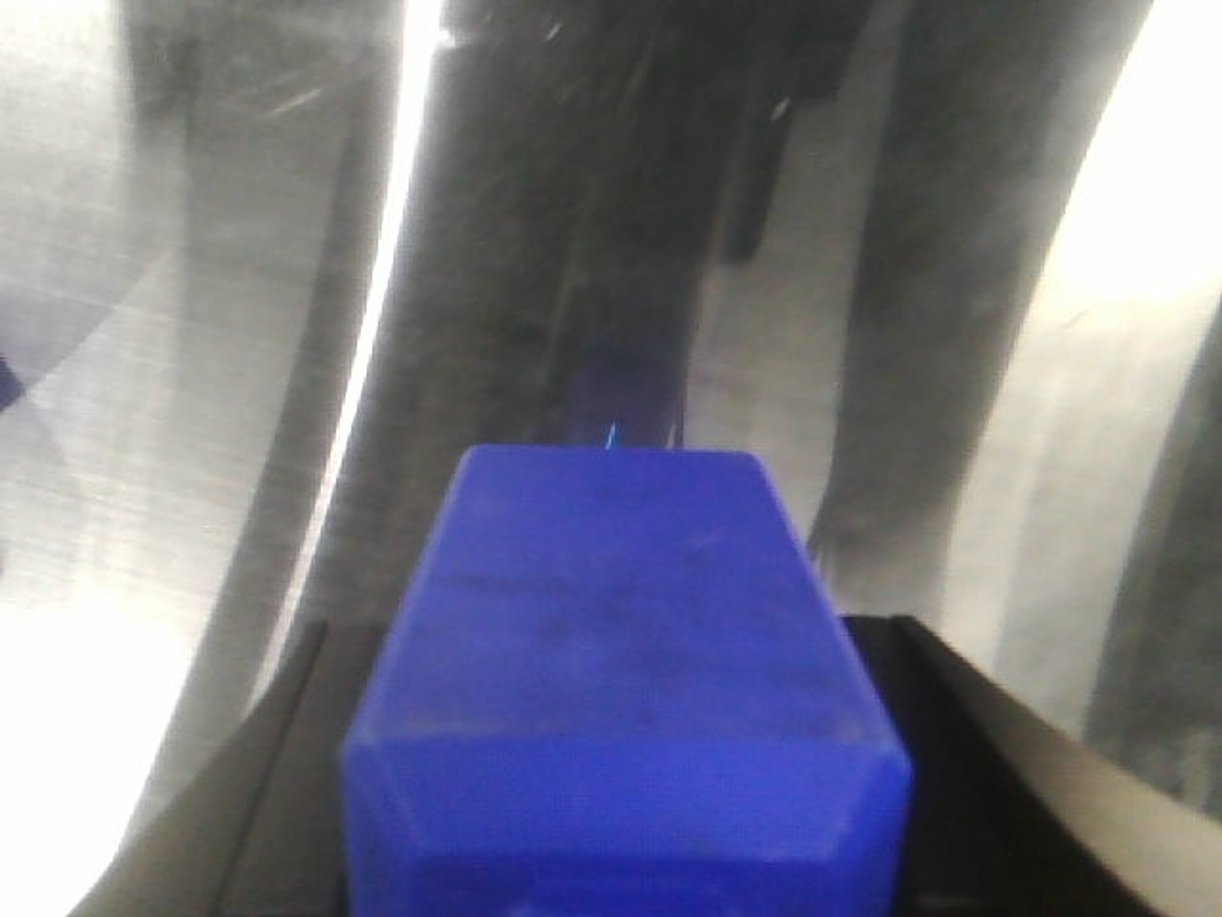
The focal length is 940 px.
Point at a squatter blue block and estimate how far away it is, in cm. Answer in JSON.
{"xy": [621, 717], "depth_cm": 7.0}
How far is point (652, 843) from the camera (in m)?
0.065
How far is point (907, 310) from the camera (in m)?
0.218
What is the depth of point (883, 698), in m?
0.095
